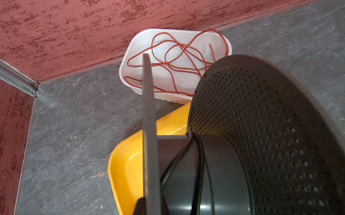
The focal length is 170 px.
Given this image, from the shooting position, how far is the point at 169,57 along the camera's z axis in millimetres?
451

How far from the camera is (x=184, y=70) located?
0.444 m

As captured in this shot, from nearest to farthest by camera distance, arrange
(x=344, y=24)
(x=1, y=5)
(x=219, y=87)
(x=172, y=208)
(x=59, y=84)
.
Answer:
(x=172, y=208) → (x=219, y=87) → (x=1, y=5) → (x=344, y=24) → (x=59, y=84)

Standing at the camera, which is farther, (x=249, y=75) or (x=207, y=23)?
(x=207, y=23)

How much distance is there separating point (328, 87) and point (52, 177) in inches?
25.71

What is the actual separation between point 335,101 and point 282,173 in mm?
392

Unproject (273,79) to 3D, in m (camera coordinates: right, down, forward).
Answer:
(0.050, -0.013, 0.092)

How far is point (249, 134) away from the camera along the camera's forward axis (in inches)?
4.34

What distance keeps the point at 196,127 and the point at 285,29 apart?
41.3 centimetres

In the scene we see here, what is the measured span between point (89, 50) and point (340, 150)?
54.5cm

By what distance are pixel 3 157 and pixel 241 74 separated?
0.621 m

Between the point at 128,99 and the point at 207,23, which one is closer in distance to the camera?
the point at 128,99

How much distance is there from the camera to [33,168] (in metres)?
0.398

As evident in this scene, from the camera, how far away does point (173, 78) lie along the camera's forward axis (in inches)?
17.31

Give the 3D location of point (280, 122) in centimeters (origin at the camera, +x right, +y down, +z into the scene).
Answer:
(5.2, 0.7, 8.9)

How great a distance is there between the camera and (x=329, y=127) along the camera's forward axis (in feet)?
0.220

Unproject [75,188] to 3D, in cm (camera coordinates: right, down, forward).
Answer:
(-23.3, 18.4, 36.5)

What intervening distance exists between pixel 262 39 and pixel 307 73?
12.3cm

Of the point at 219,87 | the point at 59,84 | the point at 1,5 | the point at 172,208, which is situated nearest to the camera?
the point at 172,208

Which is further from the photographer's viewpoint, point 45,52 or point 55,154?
point 45,52

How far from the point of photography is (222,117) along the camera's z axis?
0.141 metres

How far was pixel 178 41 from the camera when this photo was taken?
43.2 cm

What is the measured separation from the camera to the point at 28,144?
42.8 cm
